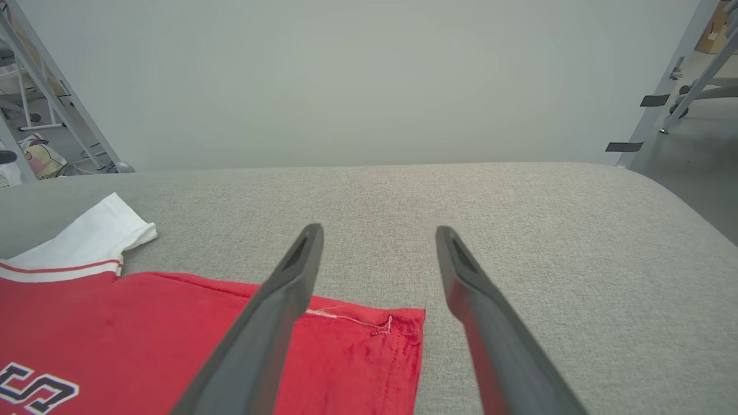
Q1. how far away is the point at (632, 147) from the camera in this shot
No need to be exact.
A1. 0.55 m

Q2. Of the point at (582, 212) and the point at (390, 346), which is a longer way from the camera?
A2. The point at (582, 212)

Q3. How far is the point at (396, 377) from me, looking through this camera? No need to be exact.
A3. 0.18 m

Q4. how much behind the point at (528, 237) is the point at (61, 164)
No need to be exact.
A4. 0.93 m

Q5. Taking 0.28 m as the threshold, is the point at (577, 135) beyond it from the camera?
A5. Yes

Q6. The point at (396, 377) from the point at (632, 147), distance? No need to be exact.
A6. 0.67 m

